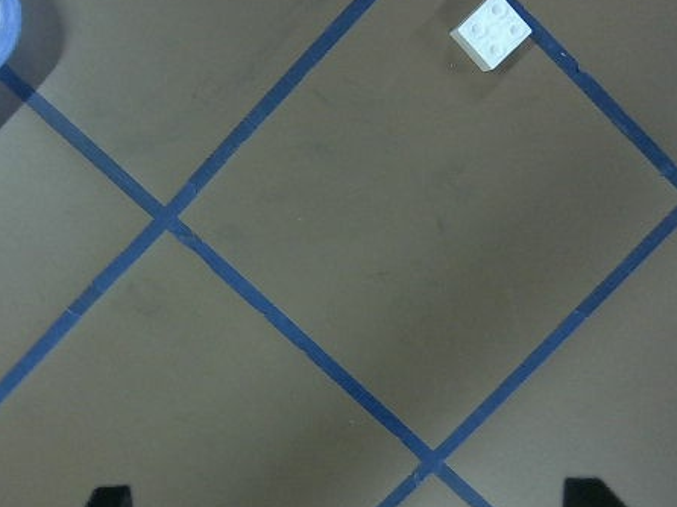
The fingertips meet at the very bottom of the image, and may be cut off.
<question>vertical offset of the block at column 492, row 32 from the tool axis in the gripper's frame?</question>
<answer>Up 6 in.</answer>
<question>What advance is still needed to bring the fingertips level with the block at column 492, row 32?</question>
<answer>About 11 in.</answer>
